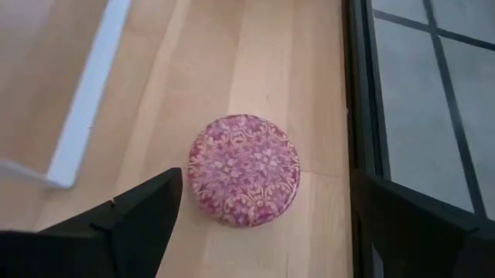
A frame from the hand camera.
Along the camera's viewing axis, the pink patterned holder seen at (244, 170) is 13.6 centimetres out.
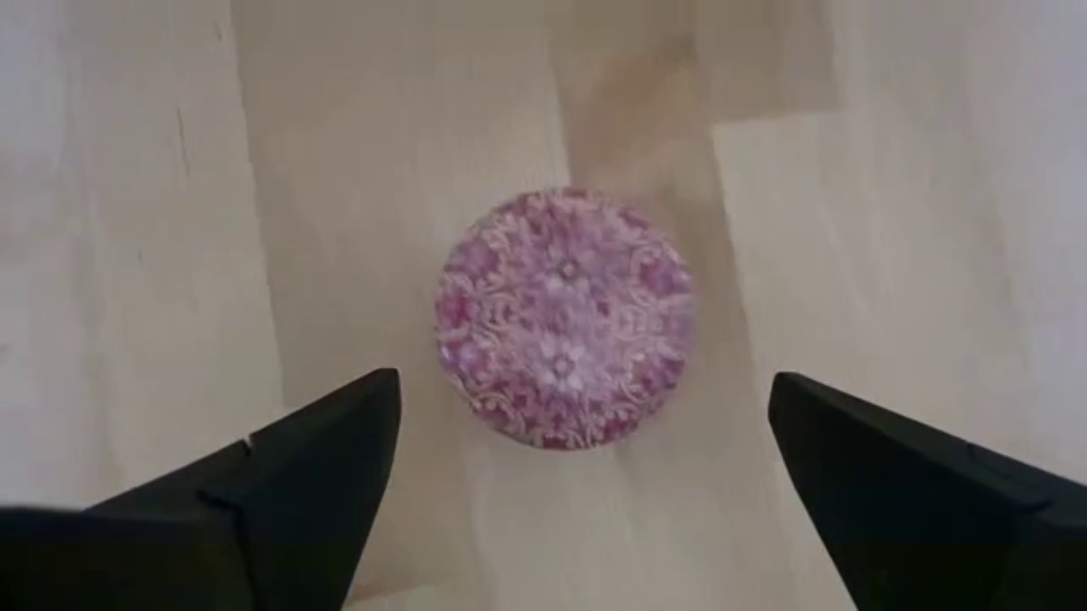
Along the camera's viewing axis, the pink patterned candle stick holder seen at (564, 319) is 13.2 centimetres out.
